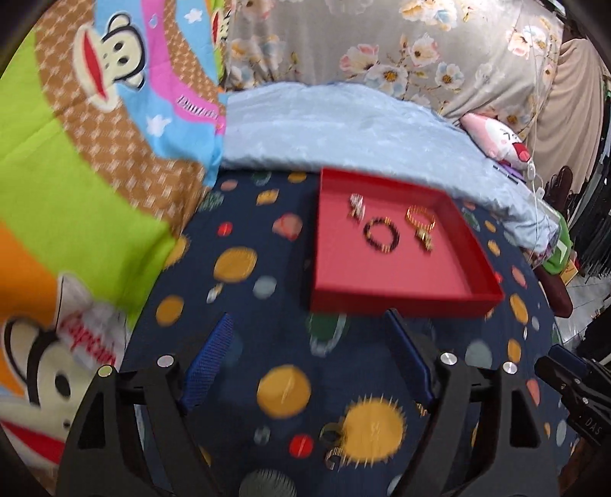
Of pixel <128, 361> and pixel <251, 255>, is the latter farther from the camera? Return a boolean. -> True
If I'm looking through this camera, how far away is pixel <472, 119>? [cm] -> About 84.6 centimetres.
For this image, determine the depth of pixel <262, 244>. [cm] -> About 30.2 centimetres.
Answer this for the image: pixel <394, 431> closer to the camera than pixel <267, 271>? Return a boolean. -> True
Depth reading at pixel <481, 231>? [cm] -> About 38.9 centimetres.
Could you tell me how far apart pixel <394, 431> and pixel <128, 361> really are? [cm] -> About 27.0 centimetres.
